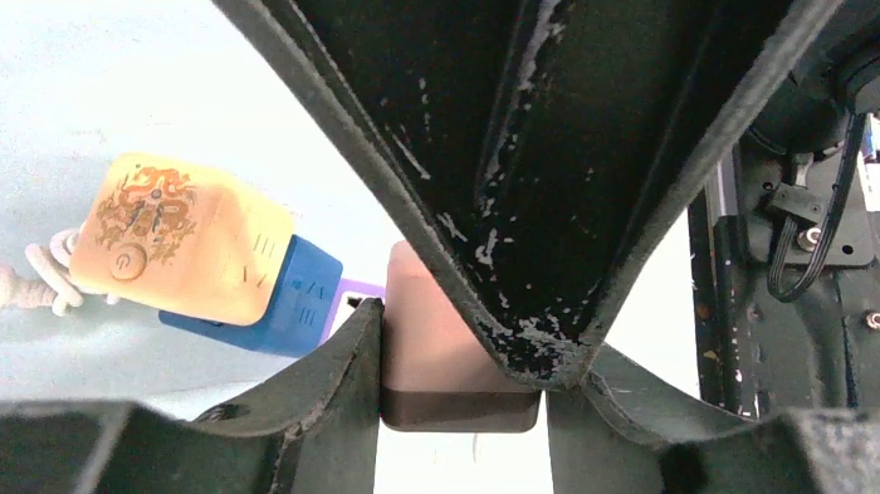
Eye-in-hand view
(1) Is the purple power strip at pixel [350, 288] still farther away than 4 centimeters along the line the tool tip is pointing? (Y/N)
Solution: Y.
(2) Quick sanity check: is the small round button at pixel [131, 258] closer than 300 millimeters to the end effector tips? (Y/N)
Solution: Y.
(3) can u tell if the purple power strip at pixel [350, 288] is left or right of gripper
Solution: left
